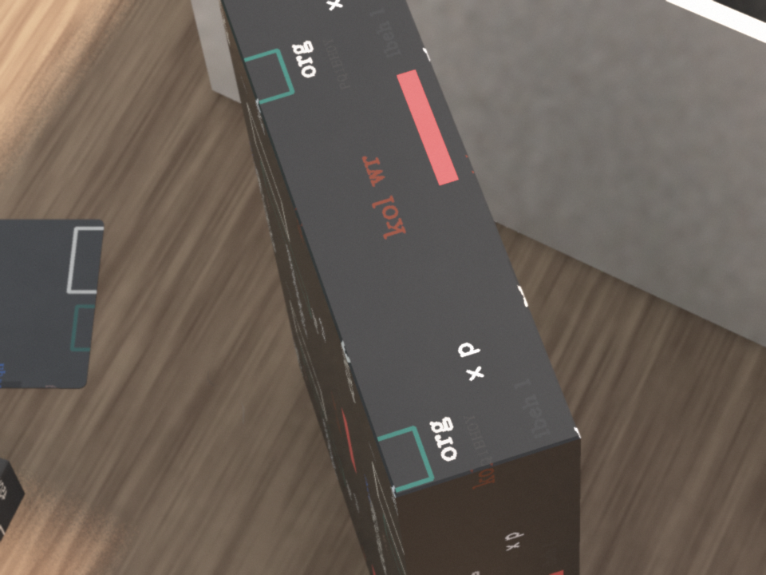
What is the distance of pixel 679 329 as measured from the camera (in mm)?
1040

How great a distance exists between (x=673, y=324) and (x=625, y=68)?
17.1 cm

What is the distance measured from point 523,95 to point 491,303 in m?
0.252

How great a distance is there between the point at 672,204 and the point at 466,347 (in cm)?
27.4

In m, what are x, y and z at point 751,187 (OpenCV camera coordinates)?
(0.144, -0.039, 0.928)

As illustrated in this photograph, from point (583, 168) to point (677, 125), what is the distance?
2.94 inches

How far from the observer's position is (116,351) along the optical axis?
105.4 centimetres

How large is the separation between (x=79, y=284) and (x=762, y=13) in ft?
1.155

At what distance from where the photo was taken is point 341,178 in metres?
0.752

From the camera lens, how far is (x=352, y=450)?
0.842 meters

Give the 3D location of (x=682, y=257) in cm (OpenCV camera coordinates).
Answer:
(12.7, -1.3, 100.4)

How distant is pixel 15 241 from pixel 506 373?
424mm

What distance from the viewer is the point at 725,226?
96.3 cm

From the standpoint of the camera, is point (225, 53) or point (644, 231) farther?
point (225, 53)

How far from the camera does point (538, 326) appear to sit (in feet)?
3.429

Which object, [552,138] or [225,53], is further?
[225,53]

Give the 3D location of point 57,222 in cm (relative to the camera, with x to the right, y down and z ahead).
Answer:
(-14.9, -3.0, 108.7)

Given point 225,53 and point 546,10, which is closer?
point 546,10

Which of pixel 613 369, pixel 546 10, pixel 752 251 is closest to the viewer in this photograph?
pixel 546 10

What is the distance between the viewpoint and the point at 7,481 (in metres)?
0.998

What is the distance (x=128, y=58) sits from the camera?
1129mm

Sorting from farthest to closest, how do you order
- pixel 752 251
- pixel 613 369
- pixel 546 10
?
pixel 613 369 > pixel 752 251 > pixel 546 10

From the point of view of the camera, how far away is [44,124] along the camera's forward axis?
1114 millimetres
